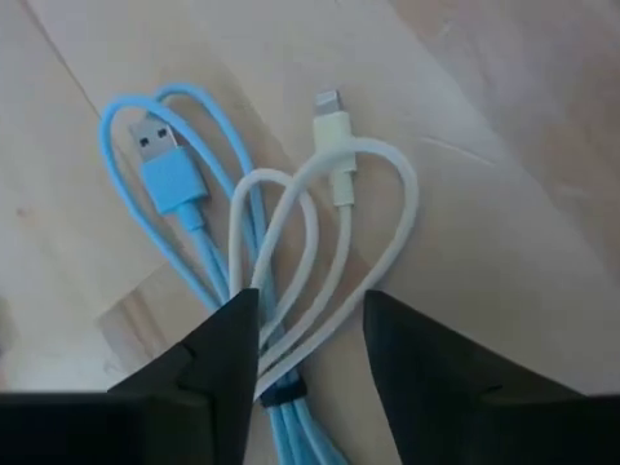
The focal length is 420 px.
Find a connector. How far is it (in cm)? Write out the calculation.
Position in the image: (171, 175)
Edges: (144, 187), (193, 162)
Apparent span = √((193 − 144)² + (187 − 162)²) = 55 px
True span ≈ 1.7 cm
Distance = focal length × true span ÷ apparent span = 420 × 1.7 ÷ 55 = 13.0 cm
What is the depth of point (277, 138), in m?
0.116
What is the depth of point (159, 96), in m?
0.125
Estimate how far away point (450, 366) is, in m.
0.066
